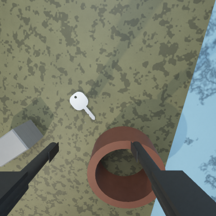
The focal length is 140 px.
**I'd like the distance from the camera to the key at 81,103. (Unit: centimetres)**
About 20.3 centimetres.

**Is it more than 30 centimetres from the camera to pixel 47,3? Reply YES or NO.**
NO.

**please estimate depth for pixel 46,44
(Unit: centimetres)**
About 18.9 centimetres.

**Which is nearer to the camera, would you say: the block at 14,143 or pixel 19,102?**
The block at 14,143.

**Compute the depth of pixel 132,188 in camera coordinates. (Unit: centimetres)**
About 20.3 centimetres.

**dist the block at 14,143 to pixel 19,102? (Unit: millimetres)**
About 65 millimetres.

